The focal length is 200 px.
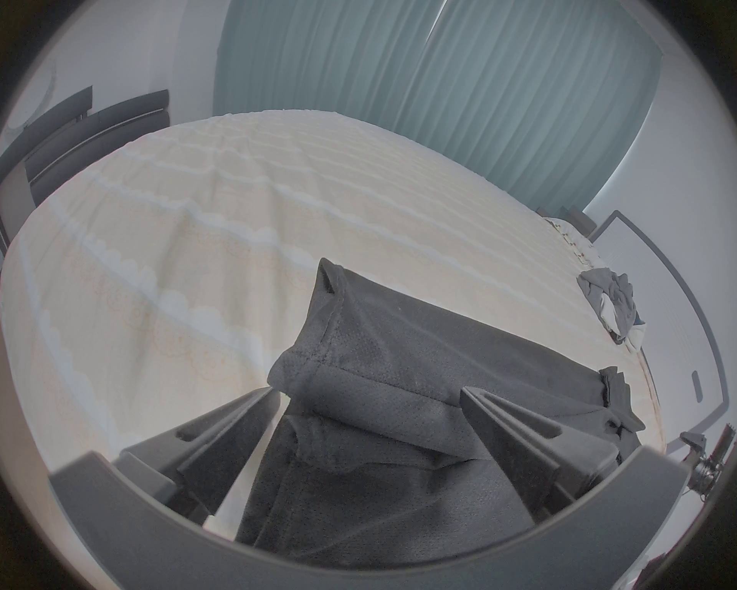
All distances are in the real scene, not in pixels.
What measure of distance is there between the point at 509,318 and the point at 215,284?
0.258 meters

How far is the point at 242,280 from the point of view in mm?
115

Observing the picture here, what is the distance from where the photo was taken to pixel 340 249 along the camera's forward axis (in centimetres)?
16.2

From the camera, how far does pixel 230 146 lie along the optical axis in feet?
0.764

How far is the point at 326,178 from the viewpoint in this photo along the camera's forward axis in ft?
0.779

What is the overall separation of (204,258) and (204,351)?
0.068 meters

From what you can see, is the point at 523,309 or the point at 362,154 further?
the point at 362,154

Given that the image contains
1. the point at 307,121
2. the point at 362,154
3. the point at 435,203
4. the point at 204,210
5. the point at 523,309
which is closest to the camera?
the point at 204,210

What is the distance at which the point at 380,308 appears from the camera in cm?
13.3

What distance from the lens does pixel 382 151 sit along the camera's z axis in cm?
43.9

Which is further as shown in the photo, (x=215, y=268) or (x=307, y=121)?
(x=307, y=121)

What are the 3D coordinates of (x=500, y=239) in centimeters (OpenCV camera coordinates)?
(24.6, -10.1, 31.7)

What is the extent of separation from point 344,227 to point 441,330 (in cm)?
12.3

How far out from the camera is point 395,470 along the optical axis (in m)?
0.069

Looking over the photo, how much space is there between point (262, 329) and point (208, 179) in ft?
0.637

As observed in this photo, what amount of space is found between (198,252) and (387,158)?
44.8 centimetres

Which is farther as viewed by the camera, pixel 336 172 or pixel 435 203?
pixel 435 203

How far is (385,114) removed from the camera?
3.485 feet

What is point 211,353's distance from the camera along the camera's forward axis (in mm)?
84

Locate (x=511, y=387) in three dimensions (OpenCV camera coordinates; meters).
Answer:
(0.109, 0.070, 0.121)

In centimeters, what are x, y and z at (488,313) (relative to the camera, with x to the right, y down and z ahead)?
(11.7, 1.8, 17.4)

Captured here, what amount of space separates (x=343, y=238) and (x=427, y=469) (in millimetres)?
171

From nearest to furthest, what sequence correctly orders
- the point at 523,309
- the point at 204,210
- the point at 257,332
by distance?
1. the point at 257,332
2. the point at 204,210
3. the point at 523,309
